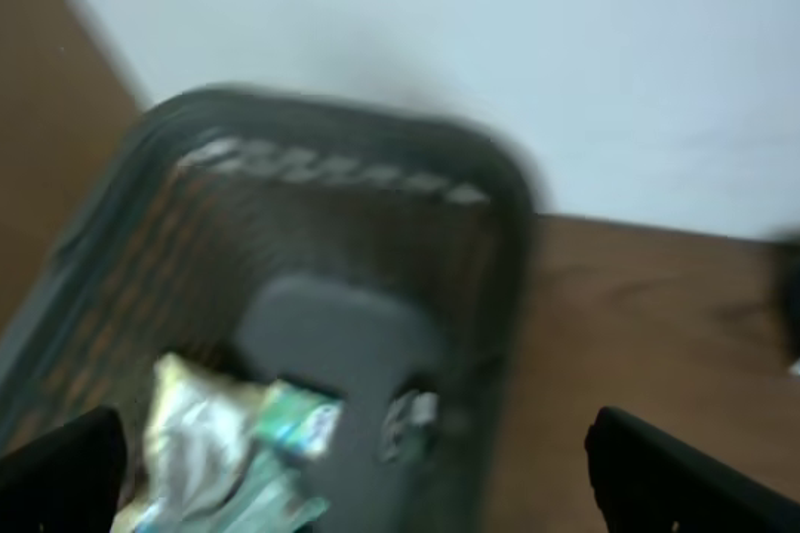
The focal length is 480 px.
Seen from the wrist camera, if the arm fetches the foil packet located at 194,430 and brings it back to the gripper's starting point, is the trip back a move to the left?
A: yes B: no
B: no
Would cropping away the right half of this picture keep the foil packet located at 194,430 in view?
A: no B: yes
B: yes
